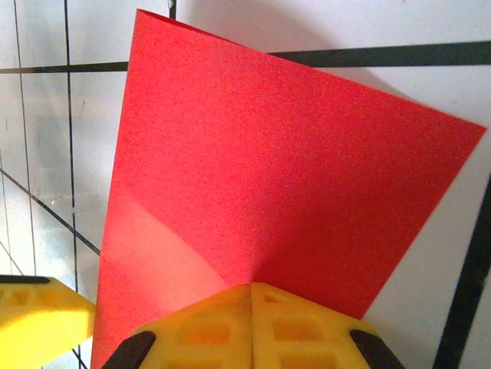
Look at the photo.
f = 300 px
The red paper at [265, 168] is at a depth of eight centimetres.
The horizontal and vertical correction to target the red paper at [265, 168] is zero centimetres to the right and four centimetres up.
